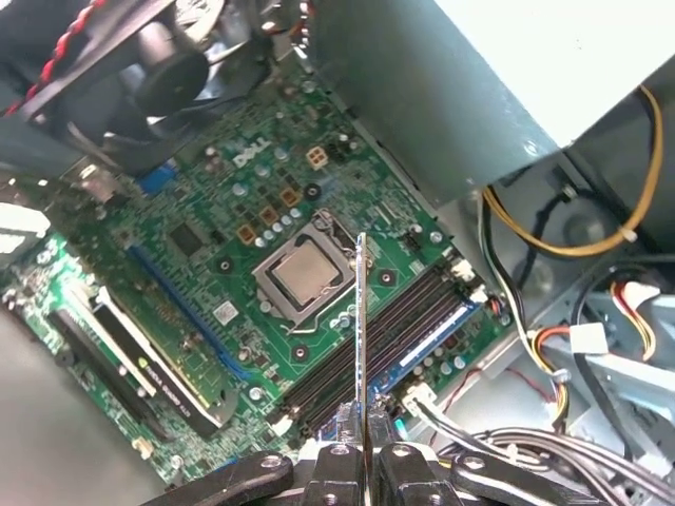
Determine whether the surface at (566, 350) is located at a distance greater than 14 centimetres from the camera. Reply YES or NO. YES
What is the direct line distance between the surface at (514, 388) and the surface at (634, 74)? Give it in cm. Around 22.1 centimetres
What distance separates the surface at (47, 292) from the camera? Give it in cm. Around 26.5 centimetres
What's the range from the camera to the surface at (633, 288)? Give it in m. Around 0.232 metres
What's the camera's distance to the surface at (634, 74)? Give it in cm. Around 14.2 centimetres
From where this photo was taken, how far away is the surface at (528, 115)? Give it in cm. Around 14.3 centimetres
